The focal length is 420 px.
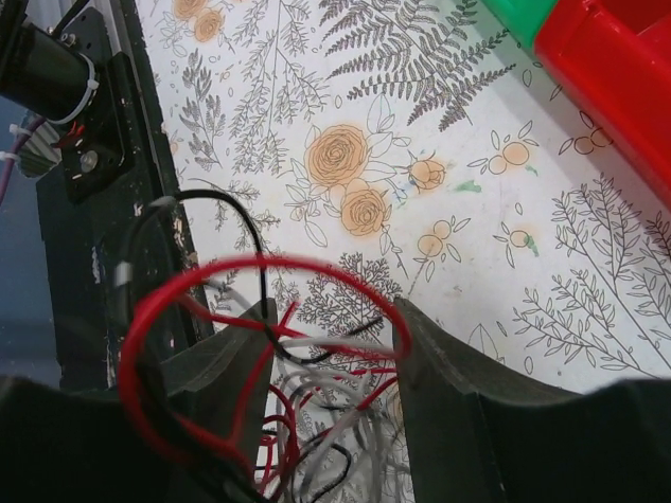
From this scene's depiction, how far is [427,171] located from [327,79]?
9.5 centimetres

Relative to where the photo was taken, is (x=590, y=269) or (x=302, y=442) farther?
(x=302, y=442)

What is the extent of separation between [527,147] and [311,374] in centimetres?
15.9

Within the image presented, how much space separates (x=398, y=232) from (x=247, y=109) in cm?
14.4

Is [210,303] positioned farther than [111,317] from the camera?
No

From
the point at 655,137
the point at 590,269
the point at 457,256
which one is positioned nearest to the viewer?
the point at 655,137

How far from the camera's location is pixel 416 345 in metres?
0.104

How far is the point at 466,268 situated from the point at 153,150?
0.261 meters

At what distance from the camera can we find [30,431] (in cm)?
3.6

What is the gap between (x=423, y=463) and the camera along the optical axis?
9.7 centimetres

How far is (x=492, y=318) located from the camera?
0.190m

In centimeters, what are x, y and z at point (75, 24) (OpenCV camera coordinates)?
(-25.2, -22.0, 40.3)

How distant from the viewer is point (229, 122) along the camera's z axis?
0.955 feet

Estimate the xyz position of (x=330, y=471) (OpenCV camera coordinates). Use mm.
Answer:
(-3, 110, 206)

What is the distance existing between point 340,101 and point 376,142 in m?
0.040

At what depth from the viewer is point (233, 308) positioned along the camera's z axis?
0.253m

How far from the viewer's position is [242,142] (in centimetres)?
28.1

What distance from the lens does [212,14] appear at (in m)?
0.326

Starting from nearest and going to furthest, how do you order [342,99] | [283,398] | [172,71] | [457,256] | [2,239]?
[457,256] → [283,398] → [342,99] → [172,71] → [2,239]

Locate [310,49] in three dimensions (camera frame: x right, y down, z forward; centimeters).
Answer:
(-1.7, -13.4, 27.5)

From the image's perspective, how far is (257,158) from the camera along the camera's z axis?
27.2cm

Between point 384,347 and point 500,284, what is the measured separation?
0.063 metres

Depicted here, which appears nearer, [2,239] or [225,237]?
[225,237]
